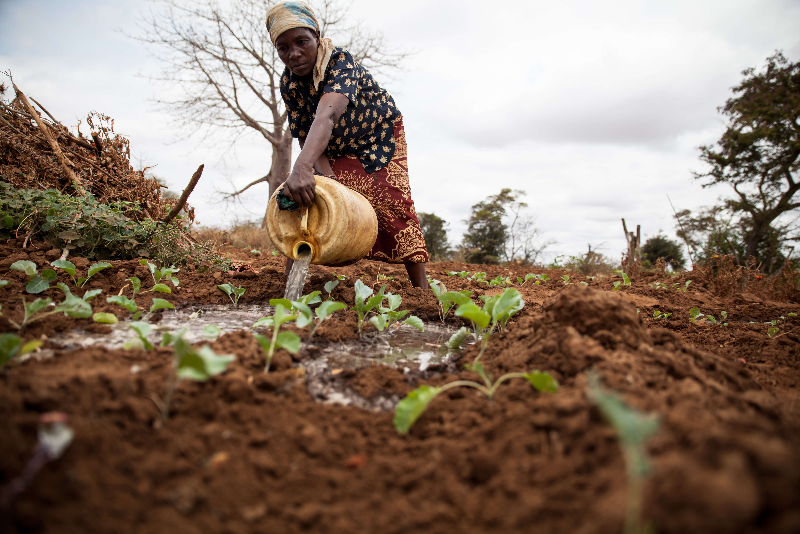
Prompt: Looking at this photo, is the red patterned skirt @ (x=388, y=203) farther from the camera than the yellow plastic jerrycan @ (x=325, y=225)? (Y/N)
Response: Y

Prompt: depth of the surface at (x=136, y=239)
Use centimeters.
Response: I'd estimate 182.6 cm.

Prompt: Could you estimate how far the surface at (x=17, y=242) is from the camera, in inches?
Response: Depth: 65.6 in.

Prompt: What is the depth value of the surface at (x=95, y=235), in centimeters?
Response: Estimated at 175.2 cm.

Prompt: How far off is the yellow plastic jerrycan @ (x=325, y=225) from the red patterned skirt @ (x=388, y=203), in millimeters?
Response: roughly 395 mm

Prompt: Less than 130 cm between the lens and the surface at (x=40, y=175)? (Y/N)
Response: N

